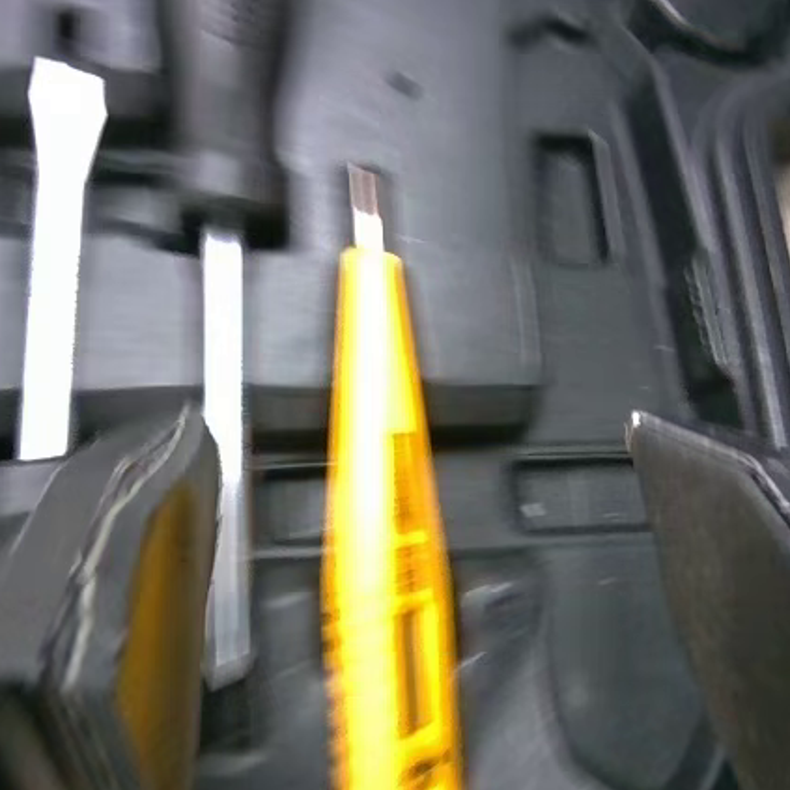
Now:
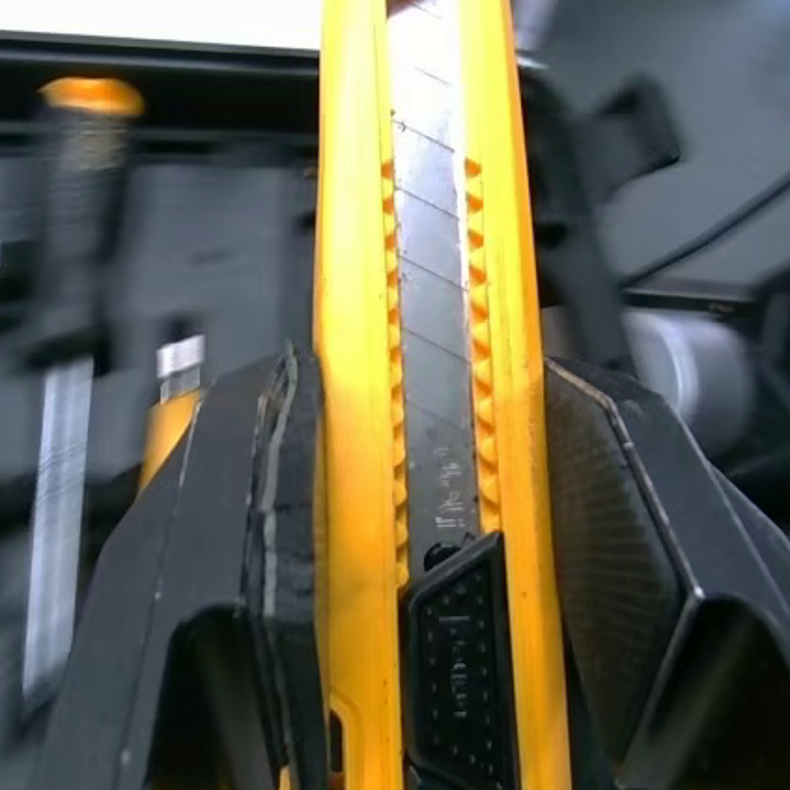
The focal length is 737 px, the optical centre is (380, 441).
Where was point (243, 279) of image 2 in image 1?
[439, 115]
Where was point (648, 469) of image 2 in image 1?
on the gripper
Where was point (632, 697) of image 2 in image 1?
on the gripper
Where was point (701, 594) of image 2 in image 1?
on the gripper
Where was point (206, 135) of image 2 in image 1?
out of view
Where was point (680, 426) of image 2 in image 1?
on the gripper
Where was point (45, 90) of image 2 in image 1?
out of view
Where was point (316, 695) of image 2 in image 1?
on the gripper
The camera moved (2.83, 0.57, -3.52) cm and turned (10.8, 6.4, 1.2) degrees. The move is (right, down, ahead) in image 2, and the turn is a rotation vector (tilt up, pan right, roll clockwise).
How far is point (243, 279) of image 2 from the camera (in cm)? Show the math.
Same point in image 1: (439, 115)
Lens distortion: small
Without the rotation = (439, 115) rotated by (-10.8, -6.4, -1.2) degrees = (350, 270)
Parallax in x = 350 - 243 = 107 px
Pixels from centre = 350 - 380 = -30 px
Depth = (focal length * move right - pixels from centre * move ahead) / parallax = (737 * 2.83 - (-30) * (-3.52)) / 107 = (2085.71 - 105.6) / 107 = 1980.11 / 107 = 18.5 cm
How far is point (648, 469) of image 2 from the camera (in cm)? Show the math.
Same point in image 1: it moves with the camera, so can't triangulate
Depth: about 6.6 cm
